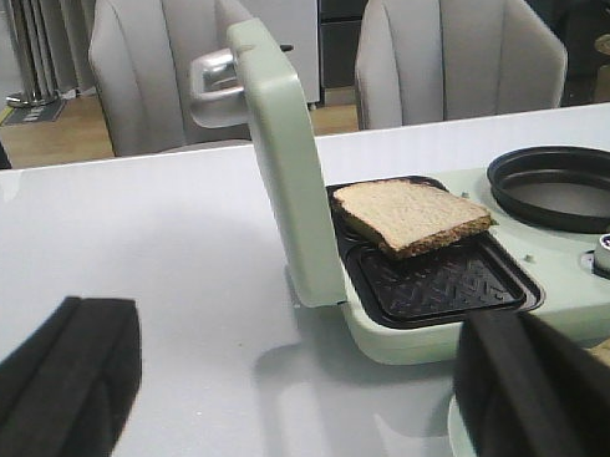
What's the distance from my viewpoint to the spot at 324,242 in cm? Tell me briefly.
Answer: Somewhere near 38.1 cm.
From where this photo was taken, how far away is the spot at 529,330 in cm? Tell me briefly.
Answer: Looks like 10.0 cm.
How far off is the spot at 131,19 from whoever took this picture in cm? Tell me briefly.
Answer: Looks like 159.5 cm.
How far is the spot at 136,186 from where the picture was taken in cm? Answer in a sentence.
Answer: The camera is 81.2 cm from the spot at 136,186.
